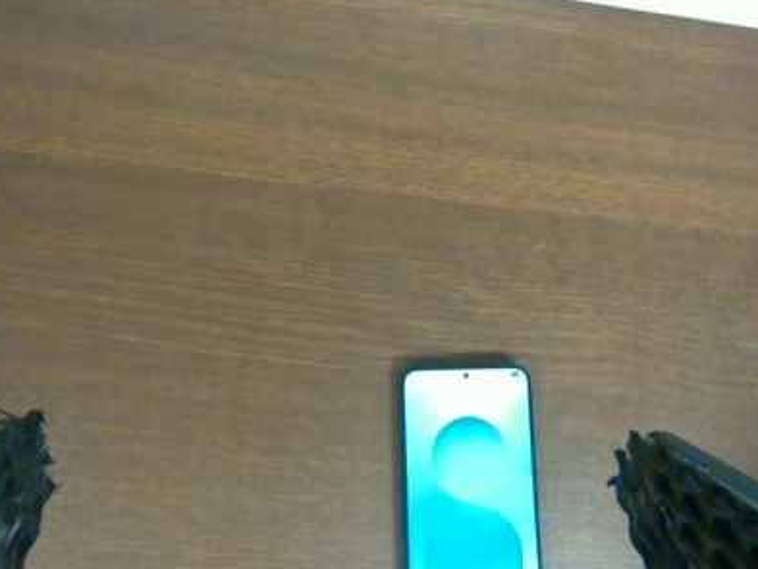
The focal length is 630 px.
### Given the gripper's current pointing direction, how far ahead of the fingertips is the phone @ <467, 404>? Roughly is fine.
approximately 0.21 m

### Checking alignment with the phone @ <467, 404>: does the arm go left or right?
right

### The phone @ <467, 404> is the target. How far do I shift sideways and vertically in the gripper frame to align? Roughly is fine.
right by 0.07 m / down by 0.17 m

